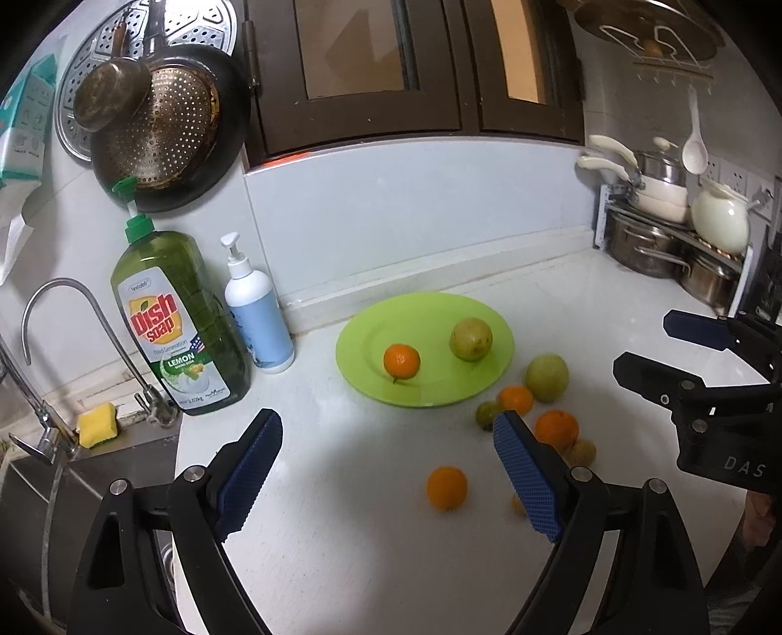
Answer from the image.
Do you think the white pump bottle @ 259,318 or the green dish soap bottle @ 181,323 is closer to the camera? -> the green dish soap bottle
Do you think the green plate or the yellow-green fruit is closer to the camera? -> the yellow-green fruit
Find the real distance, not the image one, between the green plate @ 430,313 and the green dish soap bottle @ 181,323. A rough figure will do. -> 33 centimetres
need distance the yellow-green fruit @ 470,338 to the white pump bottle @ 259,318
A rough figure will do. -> 24 centimetres
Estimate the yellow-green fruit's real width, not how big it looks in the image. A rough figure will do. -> 5 centimetres
